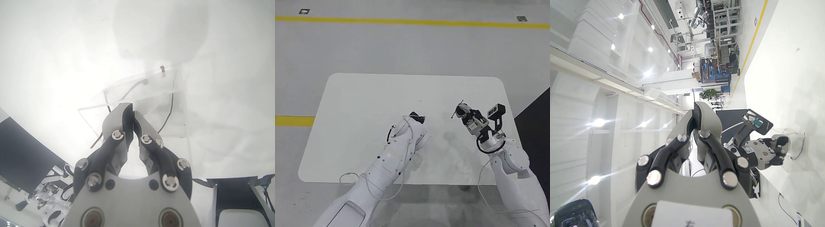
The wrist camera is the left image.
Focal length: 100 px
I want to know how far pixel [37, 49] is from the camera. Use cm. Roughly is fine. The depth is 12 cm.
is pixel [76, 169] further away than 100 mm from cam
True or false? false
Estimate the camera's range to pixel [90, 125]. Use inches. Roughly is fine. About 7 in.
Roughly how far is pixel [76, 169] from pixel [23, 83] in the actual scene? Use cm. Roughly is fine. That's roughly 22 cm.
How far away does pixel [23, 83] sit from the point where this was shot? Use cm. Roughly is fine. It's about 18 cm away.
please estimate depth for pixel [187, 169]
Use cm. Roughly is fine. Its depth is about 7 cm.
